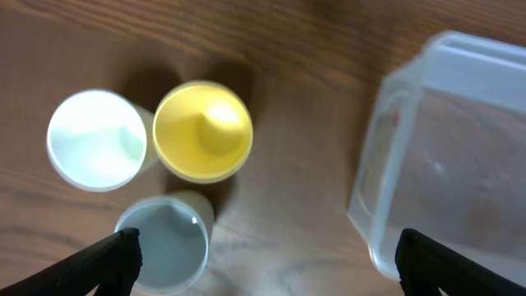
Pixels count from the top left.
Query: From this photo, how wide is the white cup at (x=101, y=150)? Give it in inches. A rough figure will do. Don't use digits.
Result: Three inches
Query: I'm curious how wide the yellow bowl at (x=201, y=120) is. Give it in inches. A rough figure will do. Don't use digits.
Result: Three inches
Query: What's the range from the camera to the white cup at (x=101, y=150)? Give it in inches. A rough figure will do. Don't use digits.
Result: Ten inches
